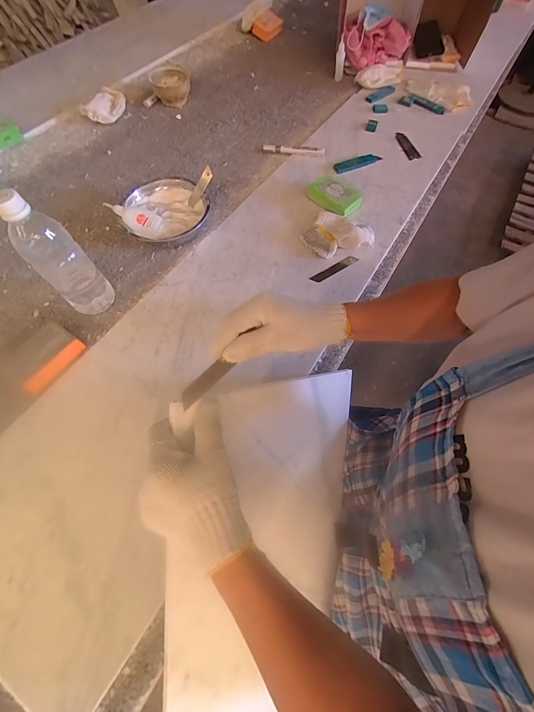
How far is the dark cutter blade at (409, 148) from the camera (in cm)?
74.6
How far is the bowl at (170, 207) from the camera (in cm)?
59.2
